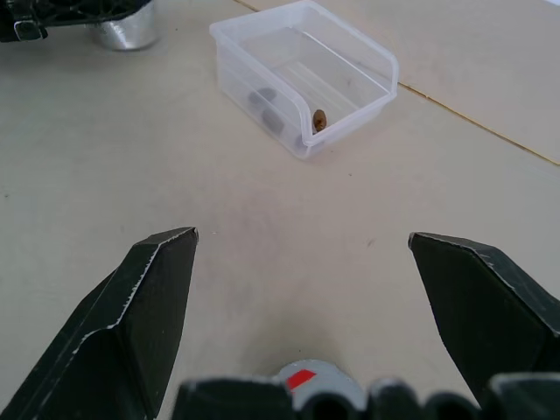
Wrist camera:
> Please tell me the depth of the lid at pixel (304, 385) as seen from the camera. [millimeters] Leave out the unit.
146
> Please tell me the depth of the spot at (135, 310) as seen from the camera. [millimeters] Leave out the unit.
61
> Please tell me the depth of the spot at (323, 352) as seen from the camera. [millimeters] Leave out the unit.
163
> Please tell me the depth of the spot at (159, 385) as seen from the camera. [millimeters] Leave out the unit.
70
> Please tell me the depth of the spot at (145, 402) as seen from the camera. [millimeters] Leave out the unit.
65
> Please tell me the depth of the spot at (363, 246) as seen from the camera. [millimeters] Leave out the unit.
202
